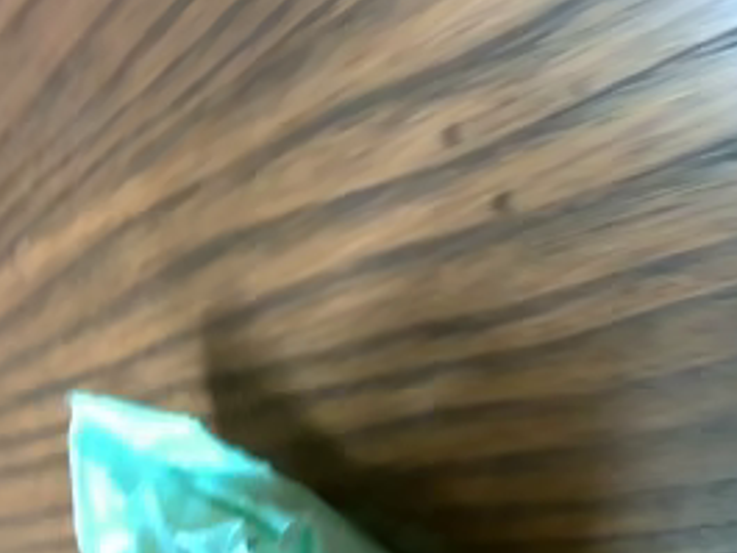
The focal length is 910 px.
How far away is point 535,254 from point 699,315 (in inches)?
0.72

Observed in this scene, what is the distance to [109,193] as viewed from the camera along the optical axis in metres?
0.13

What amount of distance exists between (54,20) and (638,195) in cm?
8.4

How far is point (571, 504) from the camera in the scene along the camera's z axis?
0.10 m

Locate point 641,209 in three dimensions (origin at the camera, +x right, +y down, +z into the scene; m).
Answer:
(0.027, -0.007, 0.088)

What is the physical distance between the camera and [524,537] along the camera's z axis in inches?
4.32

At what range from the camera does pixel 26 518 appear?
17.9 cm

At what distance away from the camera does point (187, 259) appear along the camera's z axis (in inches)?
5.04

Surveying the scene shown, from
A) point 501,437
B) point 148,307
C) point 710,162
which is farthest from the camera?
point 148,307

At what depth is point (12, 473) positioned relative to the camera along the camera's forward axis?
17.6 cm

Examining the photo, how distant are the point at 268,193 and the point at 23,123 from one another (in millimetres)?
47

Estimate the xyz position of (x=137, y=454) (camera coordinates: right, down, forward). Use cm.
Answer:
(-3.0, 2.3, 11.8)

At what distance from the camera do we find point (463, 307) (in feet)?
0.34

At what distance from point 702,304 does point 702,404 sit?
0.43 inches

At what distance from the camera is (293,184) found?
4.44 inches

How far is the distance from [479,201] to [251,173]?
32 millimetres

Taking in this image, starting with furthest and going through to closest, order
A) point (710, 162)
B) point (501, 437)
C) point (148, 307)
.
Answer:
point (148, 307)
point (501, 437)
point (710, 162)

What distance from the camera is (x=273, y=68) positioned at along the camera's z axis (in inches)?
4.29

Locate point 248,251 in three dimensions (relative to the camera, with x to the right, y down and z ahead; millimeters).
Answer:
(-15, -3, 121)

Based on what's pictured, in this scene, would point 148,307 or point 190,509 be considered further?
point 148,307

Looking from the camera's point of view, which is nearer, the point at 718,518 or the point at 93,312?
the point at 718,518

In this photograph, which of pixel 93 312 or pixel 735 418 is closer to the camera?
pixel 735 418
